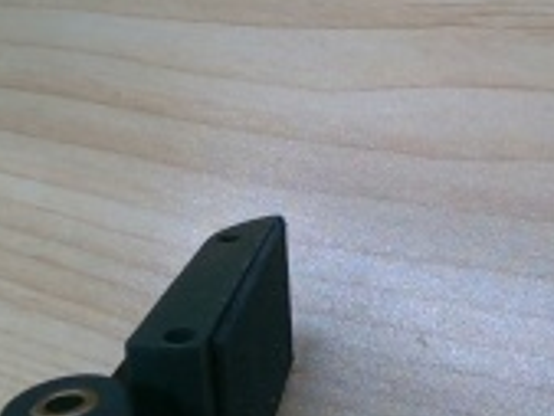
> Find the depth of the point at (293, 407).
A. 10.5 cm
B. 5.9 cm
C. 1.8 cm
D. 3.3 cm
A
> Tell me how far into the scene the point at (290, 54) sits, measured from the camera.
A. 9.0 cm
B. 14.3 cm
B
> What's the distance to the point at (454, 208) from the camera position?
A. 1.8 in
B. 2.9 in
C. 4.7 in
C
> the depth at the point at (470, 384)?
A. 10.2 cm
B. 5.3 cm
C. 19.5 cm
A
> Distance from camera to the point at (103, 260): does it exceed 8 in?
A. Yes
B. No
B
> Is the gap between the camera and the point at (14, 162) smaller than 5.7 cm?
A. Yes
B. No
B
